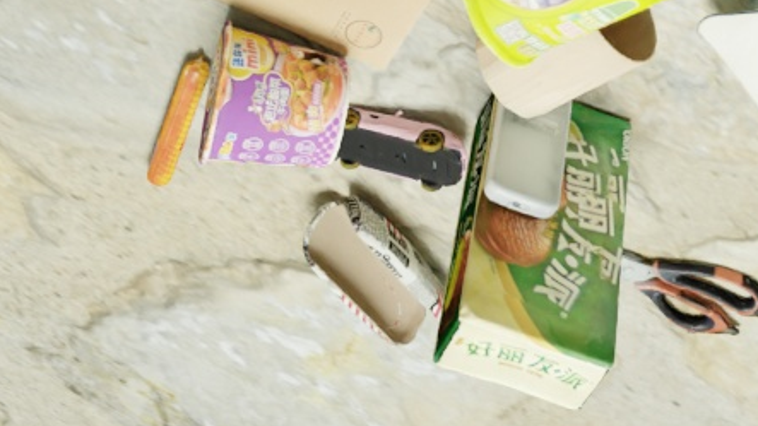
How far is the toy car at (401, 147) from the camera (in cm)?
124.7
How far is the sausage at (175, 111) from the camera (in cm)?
126.3
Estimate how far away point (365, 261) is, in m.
1.29
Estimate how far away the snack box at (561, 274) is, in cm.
114.7
